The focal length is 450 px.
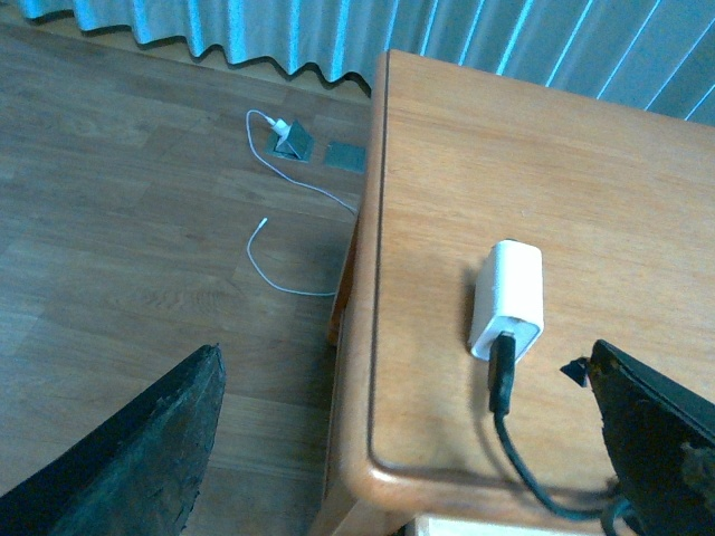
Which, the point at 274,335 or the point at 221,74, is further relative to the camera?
the point at 221,74

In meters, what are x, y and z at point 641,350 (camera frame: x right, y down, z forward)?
(0.156, 0.041, 0.242)

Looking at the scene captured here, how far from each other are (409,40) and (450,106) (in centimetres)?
105.7

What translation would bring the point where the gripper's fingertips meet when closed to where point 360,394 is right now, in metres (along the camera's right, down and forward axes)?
(-0.007, 0.031, 0.094)

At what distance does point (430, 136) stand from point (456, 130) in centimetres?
3.0

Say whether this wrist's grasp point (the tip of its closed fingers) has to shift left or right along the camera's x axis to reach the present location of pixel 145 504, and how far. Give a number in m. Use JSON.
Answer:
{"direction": "left", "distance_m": 0.044}

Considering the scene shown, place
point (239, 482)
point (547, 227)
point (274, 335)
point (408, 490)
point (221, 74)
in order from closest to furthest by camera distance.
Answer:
point (408, 490) < point (547, 227) < point (239, 482) < point (274, 335) < point (221, 74)

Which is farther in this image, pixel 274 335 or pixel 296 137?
pixel 296 137

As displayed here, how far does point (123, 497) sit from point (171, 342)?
74.5 cm

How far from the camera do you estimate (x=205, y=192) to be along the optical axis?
1.002m

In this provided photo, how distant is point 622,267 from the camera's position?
28.8 cm

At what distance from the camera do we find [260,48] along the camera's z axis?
1375 millimetres

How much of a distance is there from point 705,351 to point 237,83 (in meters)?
1.367

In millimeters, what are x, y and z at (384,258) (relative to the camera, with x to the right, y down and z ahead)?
(16, -9, 249)

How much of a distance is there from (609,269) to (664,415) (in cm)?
23.4

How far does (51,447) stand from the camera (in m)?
0.616

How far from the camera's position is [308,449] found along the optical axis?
68.1cm

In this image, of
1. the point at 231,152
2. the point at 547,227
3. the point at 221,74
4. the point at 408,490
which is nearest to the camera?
the point at 408,490

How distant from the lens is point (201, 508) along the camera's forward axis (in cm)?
60.3

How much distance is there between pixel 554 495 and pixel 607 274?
0.155 meters

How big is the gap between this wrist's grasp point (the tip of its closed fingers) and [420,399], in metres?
0.102

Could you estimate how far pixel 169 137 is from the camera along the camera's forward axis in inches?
43.42

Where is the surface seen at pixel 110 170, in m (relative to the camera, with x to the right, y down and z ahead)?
(-0.553, -0.234, 0.991)

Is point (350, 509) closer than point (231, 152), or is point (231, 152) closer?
point (350, 509)

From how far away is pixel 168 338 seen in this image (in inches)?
29.82

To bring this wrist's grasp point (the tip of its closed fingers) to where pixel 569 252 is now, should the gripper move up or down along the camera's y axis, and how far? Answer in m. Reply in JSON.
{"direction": "up", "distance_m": 0.035}

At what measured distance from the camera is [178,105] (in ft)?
3.945
